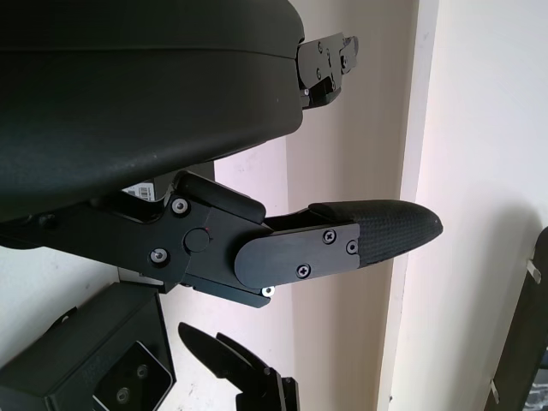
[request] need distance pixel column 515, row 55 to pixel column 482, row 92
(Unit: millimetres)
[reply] Measured in 3D, the distance from pixel column 515, row 55 to pixel column 482, row 92 is 23 millimetres.
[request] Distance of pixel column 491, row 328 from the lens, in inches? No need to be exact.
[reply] Measured from the camera, pixel column 491, row 328 is 9 inches away.
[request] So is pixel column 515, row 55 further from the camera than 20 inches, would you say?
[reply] No
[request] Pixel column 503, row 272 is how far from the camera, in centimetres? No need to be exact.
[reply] Seen from the camera, pixel column 503, row 272 lies at a depth of 22 centimetres.
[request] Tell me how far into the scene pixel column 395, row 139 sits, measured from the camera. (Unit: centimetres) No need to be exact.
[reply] The camera is separated from pixel column 395, row 139 by 21 centimetres.
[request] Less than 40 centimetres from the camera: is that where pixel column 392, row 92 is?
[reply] Yes
